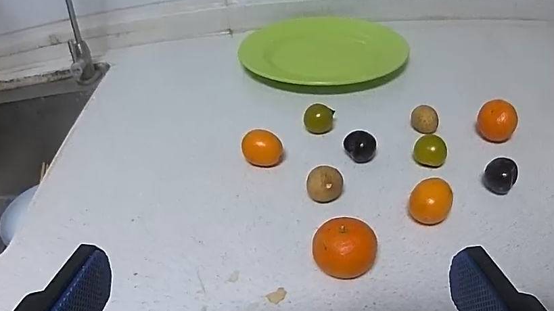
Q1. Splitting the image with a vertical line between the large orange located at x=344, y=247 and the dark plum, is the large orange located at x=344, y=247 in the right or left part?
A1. left

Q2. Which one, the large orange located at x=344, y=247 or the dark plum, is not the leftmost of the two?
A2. the dark plum

